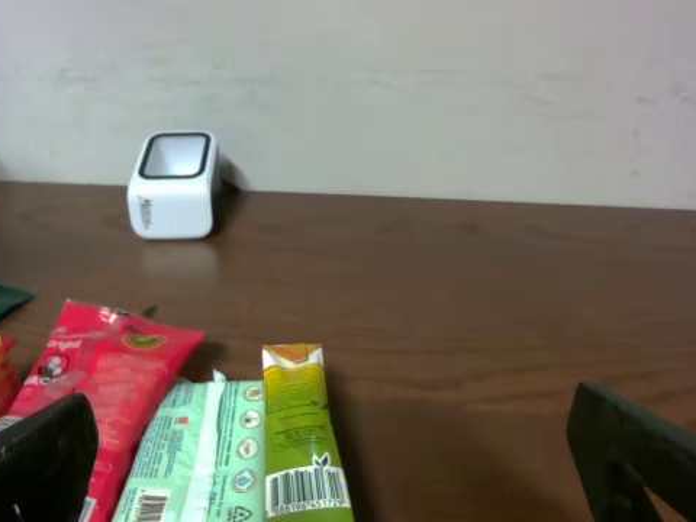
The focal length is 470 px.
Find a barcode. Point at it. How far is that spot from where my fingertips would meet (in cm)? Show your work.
Where the fingertips would meet: pixel (322, 431), depth ~ 9.5 cm
Barcode: pixel (303, 487), depth ~ 19.9 cm
Forward = object depth - fingertip depth = 19.9 - 9.5 = 10.4 cm
Right of the fingertips ~ -0.8 cm
Down from the fingertips ~ 6.3 cm
Total distance = sqrt(forward**2 + right**2 + down**2) = sqrt(10.4**2 + (-0.8)**2 + 6.3**2) = 12.2 cm
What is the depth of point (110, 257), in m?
0.484
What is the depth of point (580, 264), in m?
0.466
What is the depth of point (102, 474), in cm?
23.8
